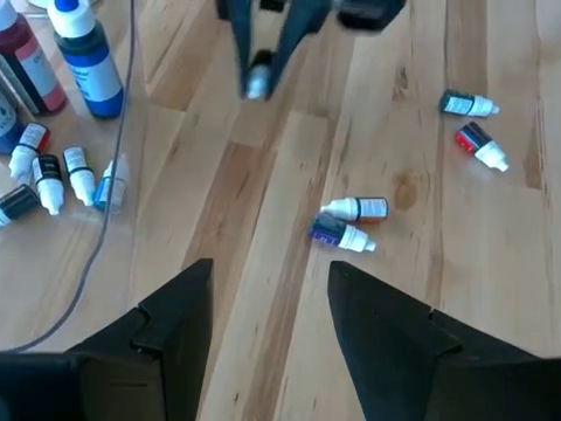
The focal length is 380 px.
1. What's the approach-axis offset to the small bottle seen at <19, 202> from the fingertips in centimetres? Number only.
16.7
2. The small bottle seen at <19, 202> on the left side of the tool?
Yes.
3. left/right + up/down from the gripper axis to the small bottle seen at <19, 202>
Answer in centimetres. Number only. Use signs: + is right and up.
-17.7, -3.2
